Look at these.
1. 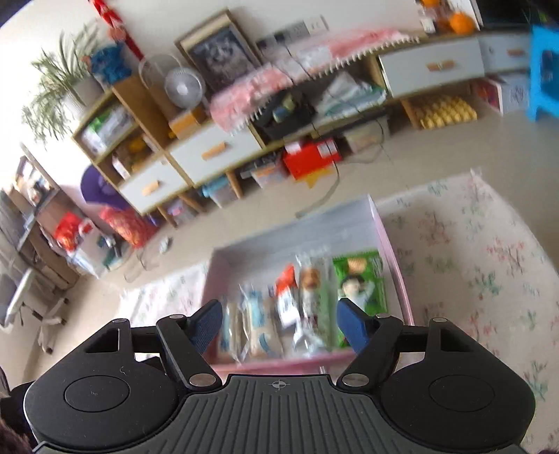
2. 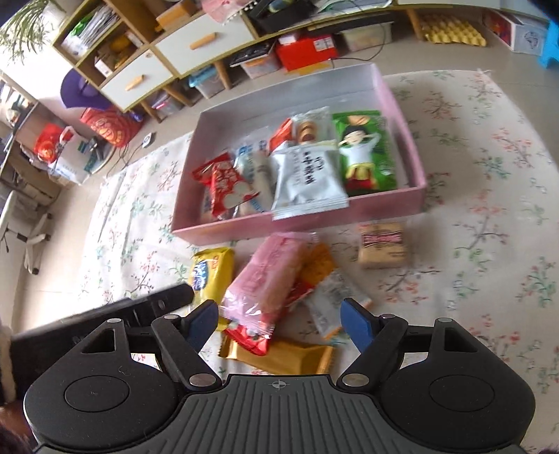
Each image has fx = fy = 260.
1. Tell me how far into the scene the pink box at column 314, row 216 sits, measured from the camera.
22.6 centimetres.
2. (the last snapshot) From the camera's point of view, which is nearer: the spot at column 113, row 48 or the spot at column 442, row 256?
The spot at column 442, row 256.
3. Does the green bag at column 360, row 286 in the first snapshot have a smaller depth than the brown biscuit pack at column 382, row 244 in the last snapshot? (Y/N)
N.
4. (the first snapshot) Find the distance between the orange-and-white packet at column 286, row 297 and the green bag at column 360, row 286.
9.1 centimetres.
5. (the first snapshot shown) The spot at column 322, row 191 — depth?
97.3 centimetres.
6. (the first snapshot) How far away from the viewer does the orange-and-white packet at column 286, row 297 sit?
30.1 centimetres.
